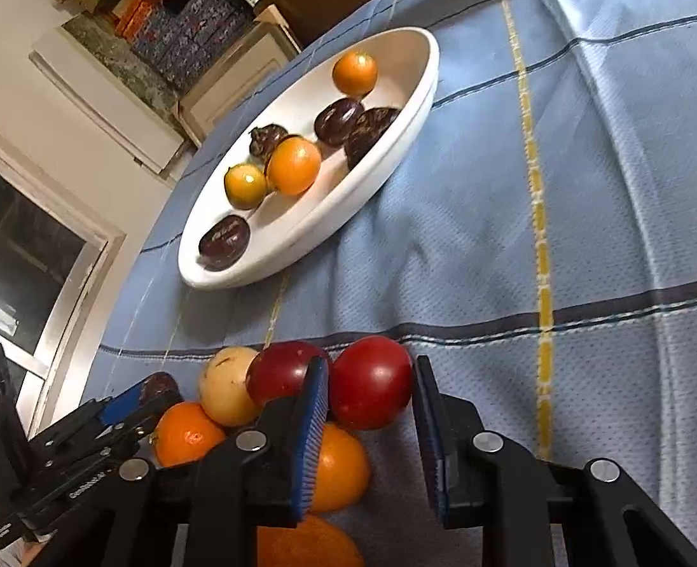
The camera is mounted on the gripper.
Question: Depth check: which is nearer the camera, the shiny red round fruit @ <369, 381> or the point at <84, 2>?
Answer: The shiny red round fruit @ <369, 381>.

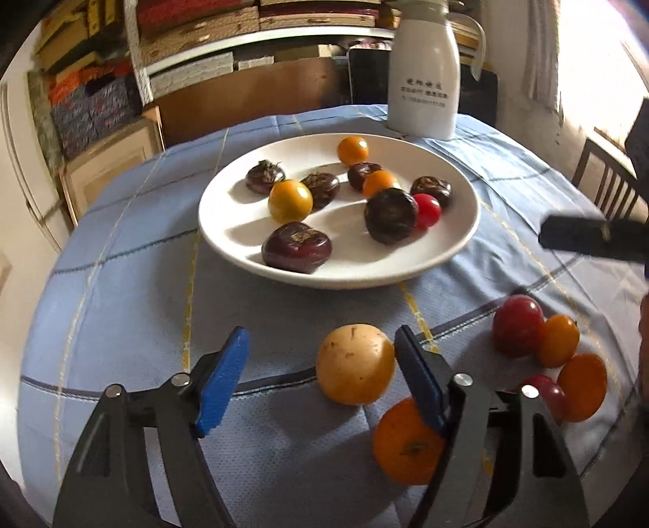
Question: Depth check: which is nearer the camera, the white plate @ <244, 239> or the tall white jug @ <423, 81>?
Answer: The white plate.

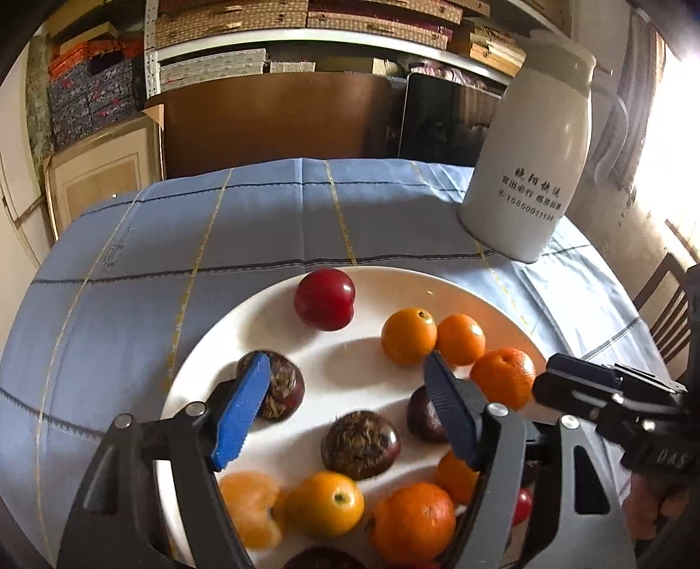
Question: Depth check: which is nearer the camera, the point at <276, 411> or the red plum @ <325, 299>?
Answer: The point at <276, 411>.

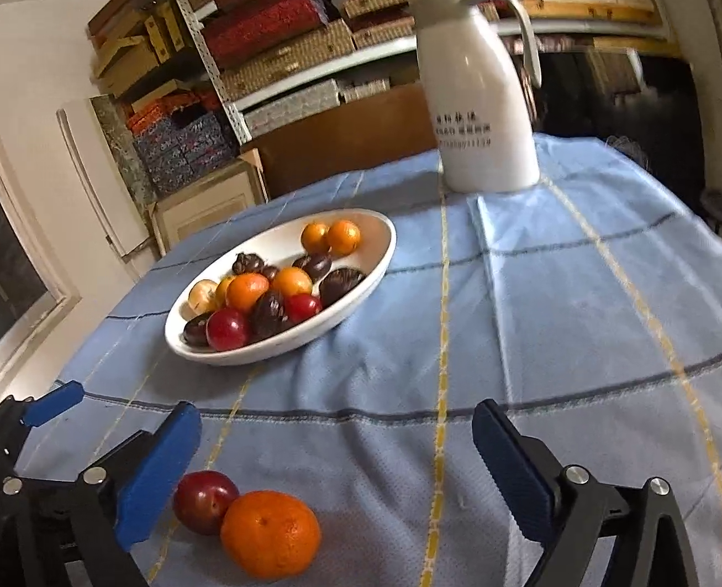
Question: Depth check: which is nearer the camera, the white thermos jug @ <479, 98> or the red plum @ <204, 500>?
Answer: The red plum.

